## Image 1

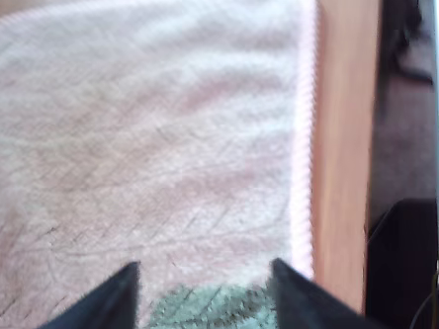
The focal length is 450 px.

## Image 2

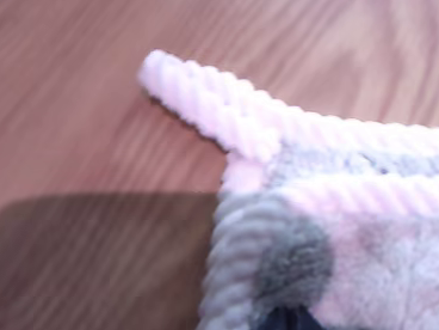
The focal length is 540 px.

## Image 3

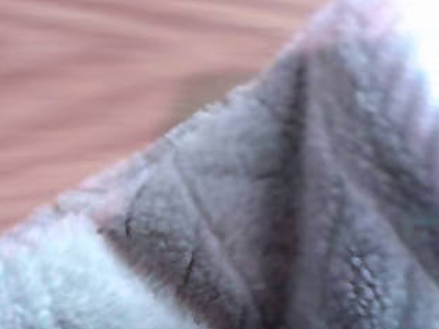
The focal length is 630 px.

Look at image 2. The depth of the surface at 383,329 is 12.4 cm.
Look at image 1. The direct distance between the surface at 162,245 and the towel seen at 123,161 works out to 6.5 cm.
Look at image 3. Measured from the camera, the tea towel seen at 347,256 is 10.2 cm away.
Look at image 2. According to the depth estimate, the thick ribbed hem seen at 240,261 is 13.4 cm from the camera.
